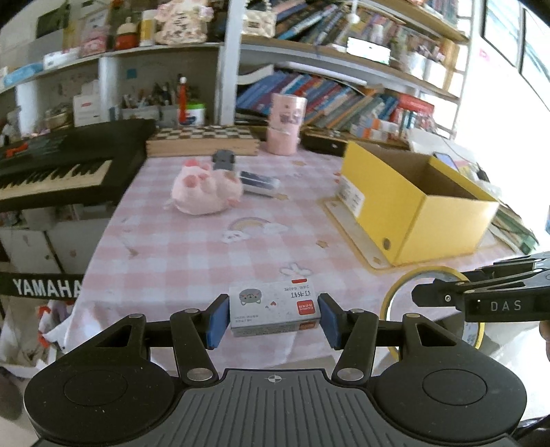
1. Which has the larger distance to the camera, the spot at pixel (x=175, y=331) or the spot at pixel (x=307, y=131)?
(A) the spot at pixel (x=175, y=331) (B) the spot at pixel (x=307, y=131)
B
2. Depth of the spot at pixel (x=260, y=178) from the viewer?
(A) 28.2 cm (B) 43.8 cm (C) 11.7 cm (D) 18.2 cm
B
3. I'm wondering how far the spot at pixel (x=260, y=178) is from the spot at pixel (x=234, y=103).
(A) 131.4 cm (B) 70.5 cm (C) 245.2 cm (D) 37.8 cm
D
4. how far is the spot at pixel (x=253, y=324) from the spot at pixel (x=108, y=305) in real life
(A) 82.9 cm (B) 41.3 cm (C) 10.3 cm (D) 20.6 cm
D
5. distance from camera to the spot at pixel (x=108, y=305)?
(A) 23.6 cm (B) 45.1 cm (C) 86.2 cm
A
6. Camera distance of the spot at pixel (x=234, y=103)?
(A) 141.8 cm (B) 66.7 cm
B
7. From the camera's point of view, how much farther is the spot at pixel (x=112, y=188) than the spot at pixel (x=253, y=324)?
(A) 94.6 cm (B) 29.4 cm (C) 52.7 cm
B
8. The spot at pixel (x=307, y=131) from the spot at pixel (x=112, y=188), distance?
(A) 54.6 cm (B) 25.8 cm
A
